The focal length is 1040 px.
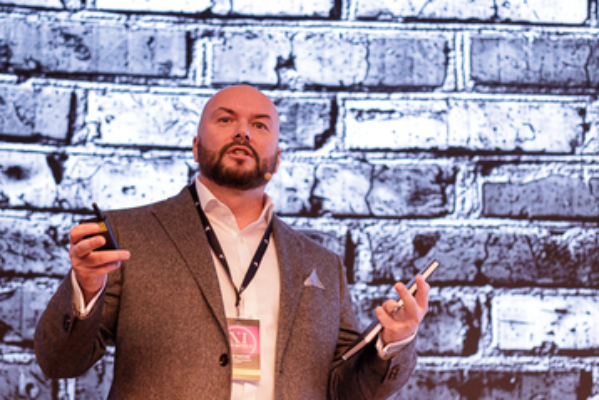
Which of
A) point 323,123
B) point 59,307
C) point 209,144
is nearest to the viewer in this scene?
point 59,307

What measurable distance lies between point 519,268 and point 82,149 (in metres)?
1.01

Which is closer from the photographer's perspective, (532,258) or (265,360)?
(265,360)

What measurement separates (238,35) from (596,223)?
926mm

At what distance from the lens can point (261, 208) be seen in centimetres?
204

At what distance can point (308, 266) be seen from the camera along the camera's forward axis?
6.36ft

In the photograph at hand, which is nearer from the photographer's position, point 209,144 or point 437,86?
point 209,144

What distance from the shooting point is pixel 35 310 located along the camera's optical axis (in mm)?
2156

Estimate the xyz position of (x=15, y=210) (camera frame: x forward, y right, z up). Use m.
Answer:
(2.20, -0.61, -0.02)

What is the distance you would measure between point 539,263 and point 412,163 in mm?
366

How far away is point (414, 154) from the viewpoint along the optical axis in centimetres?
240

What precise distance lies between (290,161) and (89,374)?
64cm

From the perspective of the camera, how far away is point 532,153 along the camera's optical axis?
245 centimetres

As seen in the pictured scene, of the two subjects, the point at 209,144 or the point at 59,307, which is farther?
the point at 209,144

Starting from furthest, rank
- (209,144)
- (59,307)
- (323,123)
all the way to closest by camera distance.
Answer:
1. (323,123)
2. (209,144)
3. (59,307)

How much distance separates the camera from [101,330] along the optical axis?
1815mm

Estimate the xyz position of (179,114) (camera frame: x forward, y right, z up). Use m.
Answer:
(2.31, -0.27, 0.19)

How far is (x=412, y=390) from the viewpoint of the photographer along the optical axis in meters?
2.28

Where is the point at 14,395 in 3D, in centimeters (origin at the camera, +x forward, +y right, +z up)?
(212, -59, -41)

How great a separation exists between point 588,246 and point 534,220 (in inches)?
5.4

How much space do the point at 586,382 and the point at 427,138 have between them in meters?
0.65

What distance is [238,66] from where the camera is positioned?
7.77 feet

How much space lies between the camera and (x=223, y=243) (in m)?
1.91
